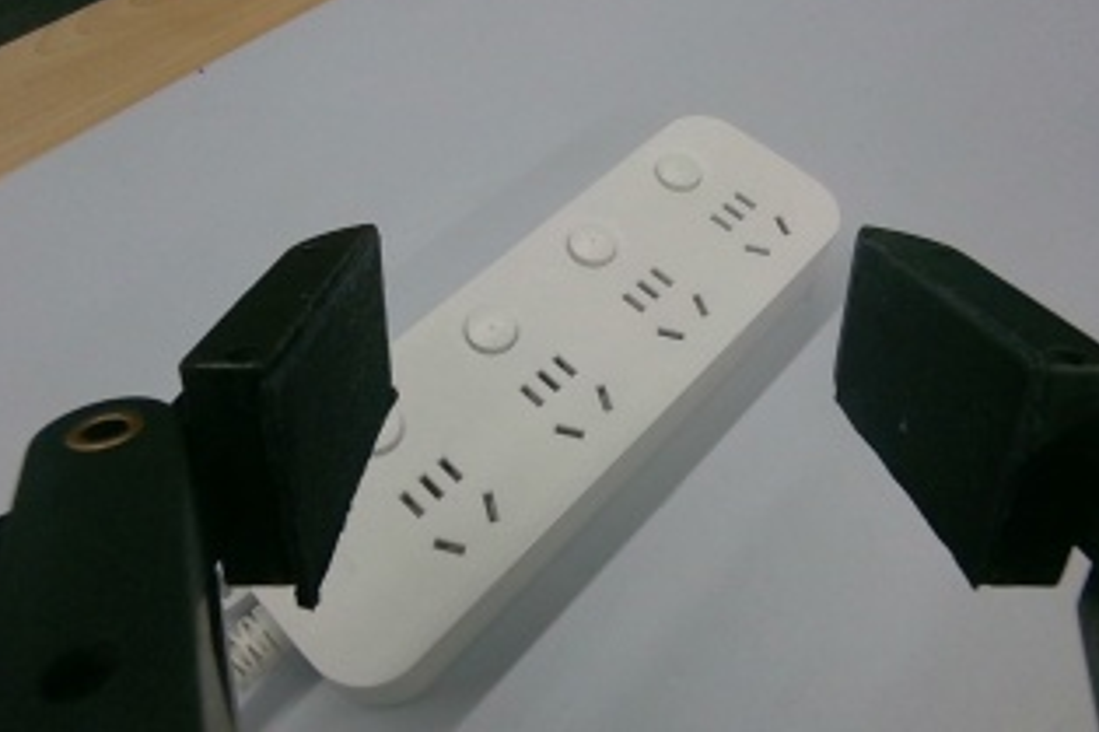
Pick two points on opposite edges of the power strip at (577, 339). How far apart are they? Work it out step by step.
Real size ≈ 20.1 cm
Edges: (292, 639), (761, 148)
Apparent size = √((761 − 292)² + (639 − 148)²) = 679 px
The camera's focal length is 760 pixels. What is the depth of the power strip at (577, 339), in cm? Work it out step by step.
Depth = focal length × real size / apparent size = 760 × 20.1 / 679 = 22.5 cm
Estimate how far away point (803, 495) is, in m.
0.226
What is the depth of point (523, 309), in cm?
22.1
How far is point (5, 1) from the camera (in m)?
1.318
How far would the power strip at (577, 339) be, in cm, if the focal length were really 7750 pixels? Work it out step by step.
Depth = focal length × real size / apparent size = 7750 × 20.1 / 679 = 229.4 cm
